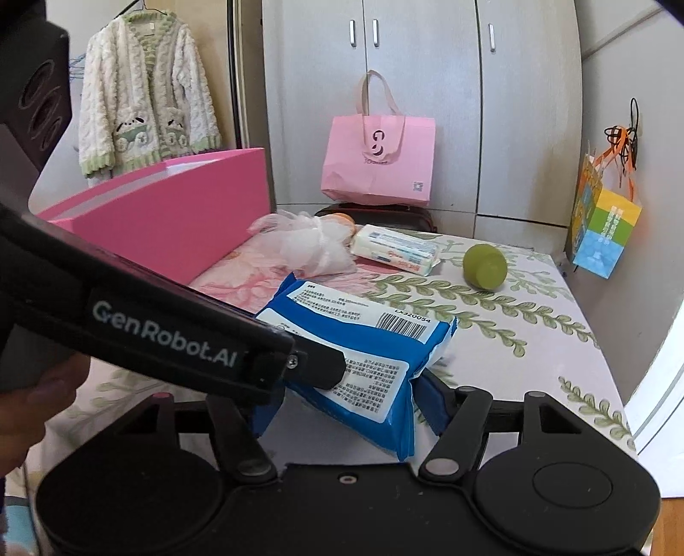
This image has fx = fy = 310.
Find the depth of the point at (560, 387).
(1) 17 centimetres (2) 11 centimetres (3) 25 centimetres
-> 1
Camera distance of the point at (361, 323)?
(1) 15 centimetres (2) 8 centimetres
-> 1
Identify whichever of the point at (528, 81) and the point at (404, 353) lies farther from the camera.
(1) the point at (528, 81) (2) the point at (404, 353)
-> 1
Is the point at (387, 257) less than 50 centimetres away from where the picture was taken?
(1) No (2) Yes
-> 2
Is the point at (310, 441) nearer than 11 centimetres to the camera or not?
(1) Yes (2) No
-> 2
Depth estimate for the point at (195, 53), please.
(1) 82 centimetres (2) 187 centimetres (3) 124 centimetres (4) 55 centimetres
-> 1
